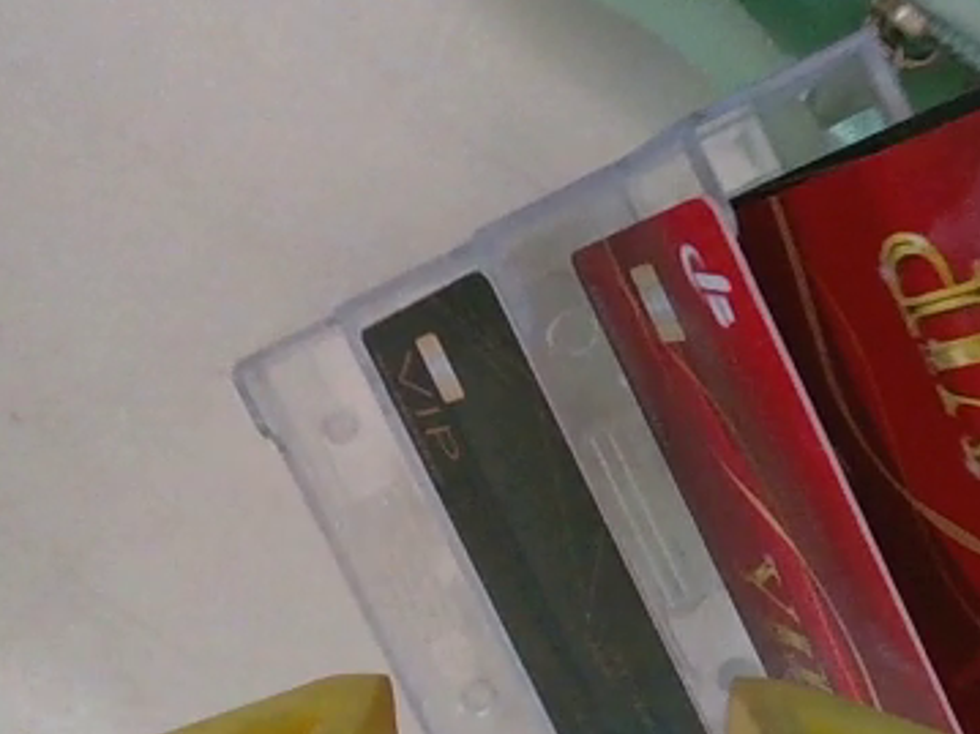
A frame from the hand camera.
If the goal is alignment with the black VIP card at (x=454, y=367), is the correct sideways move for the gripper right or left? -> left
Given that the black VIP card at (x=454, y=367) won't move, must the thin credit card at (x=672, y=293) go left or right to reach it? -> left
